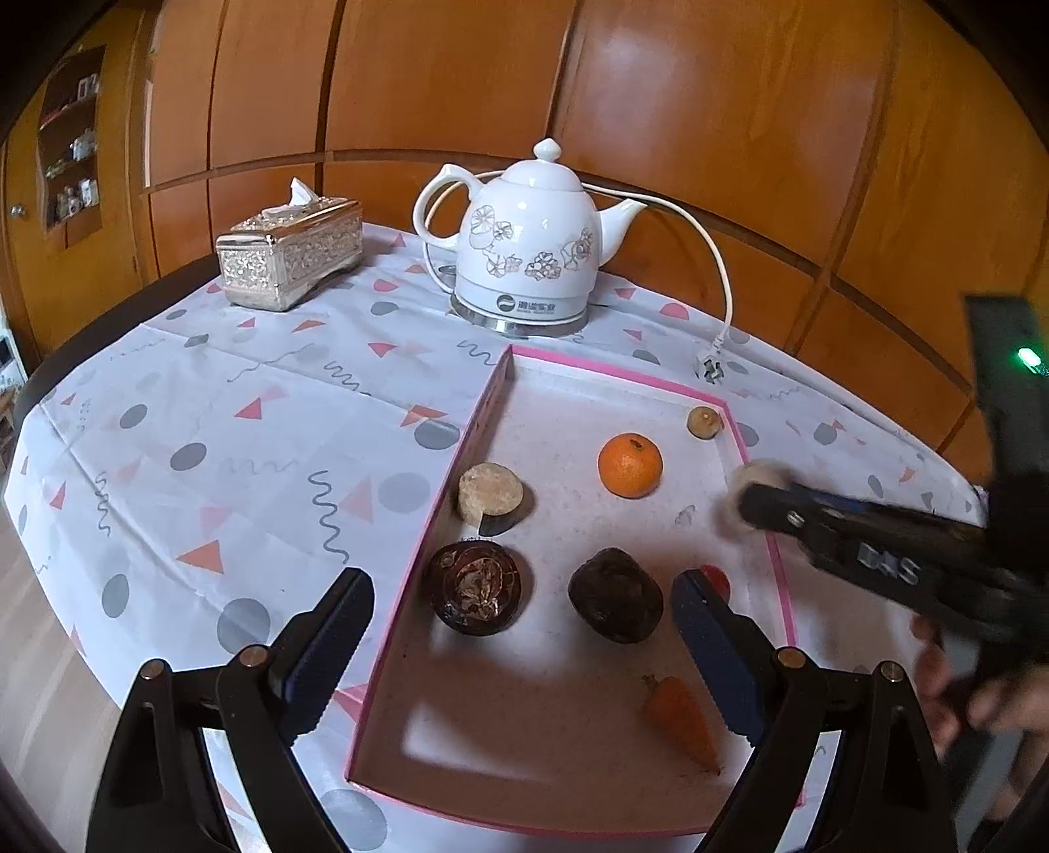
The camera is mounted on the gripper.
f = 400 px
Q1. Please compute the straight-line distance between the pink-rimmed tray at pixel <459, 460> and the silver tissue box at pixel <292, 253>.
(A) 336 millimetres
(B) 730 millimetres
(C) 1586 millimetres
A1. (A)

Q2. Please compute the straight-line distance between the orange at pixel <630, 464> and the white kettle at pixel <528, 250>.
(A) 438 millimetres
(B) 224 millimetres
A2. (B)

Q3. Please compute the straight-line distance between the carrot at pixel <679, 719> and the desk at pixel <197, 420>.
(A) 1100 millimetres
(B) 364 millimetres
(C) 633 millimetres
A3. (B)

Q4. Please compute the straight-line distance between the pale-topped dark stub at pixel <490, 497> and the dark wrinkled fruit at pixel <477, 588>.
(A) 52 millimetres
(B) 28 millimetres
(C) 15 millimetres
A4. (A)

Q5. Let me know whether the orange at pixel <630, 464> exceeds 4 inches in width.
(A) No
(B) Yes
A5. (A)

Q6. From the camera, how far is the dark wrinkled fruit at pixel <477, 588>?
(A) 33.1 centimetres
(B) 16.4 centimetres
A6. (B)

